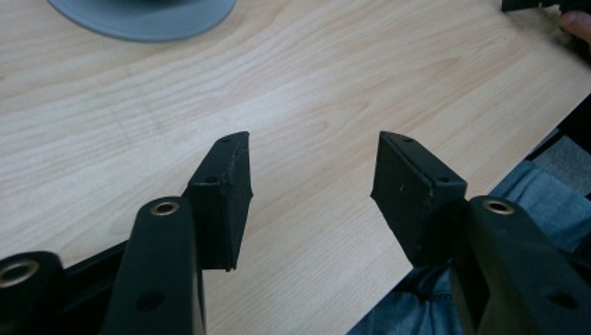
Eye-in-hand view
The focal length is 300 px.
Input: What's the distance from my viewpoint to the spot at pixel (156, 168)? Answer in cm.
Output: 19.9
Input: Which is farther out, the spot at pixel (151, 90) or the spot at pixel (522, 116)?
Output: spot at pixel (522, 116)
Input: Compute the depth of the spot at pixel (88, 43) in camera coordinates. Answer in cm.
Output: 22.3
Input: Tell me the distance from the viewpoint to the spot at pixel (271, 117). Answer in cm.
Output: 23.8
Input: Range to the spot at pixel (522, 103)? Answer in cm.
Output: 33.2
